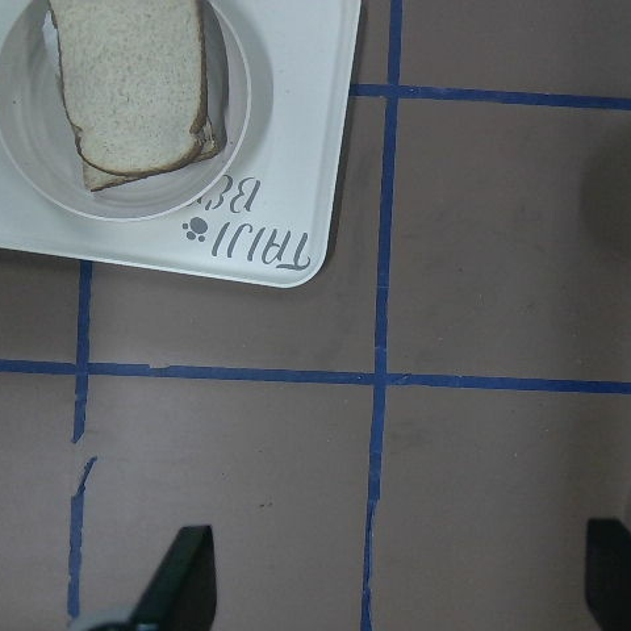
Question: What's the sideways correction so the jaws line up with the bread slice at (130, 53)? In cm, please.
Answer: 17.5 to the left

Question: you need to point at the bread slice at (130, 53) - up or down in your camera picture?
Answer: up

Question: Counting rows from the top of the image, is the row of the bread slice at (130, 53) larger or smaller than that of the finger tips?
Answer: Smaller.

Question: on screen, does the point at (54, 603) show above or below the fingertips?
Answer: Below.

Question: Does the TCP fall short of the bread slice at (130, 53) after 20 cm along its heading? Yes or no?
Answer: Yes.

